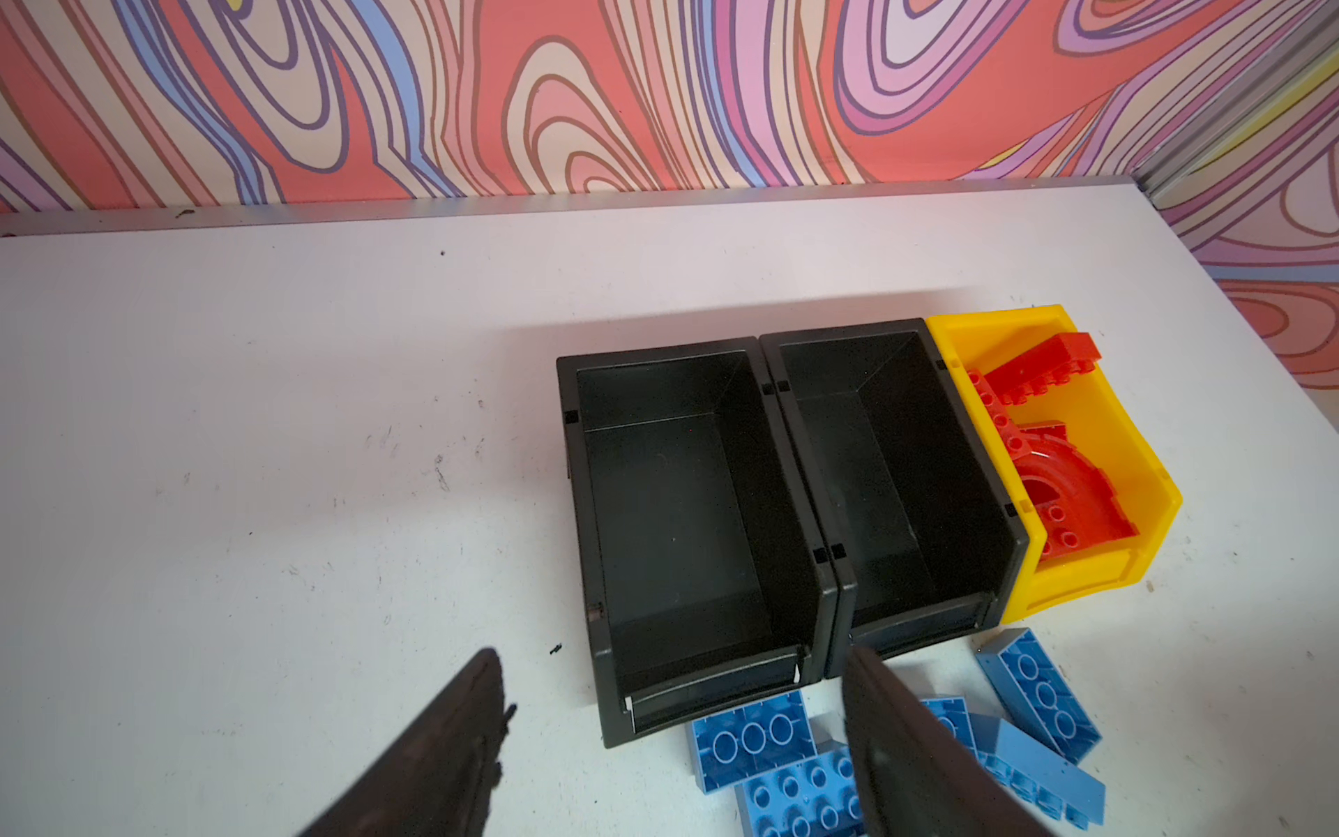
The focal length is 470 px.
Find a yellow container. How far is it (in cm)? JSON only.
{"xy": [983, 341], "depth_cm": 34.2}
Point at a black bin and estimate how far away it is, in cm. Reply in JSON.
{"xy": [708, 582], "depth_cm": 29.6}
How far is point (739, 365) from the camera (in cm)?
29.0
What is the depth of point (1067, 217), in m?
0.527
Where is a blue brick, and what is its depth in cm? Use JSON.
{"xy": [1043, 707], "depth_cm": 28.1}
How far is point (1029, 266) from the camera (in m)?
0.480
